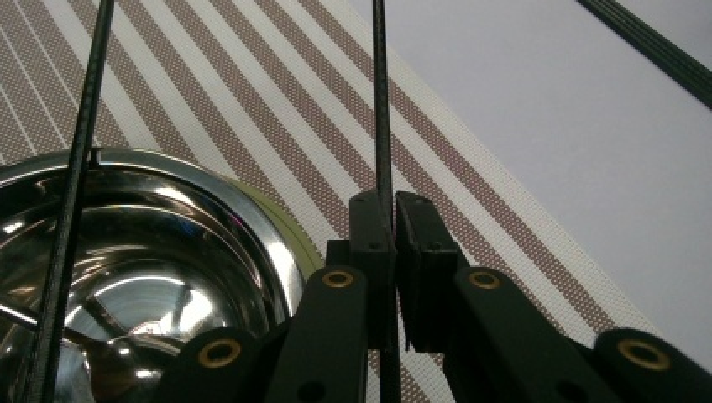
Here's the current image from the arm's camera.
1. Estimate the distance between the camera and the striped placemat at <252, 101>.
0.195 m.
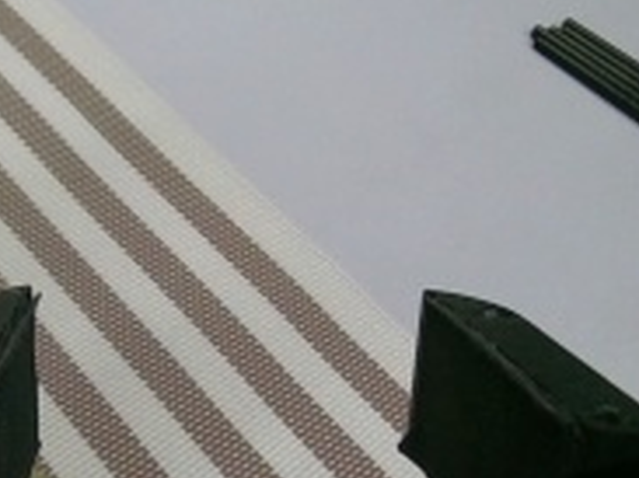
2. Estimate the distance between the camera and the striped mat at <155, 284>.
0.219 m.
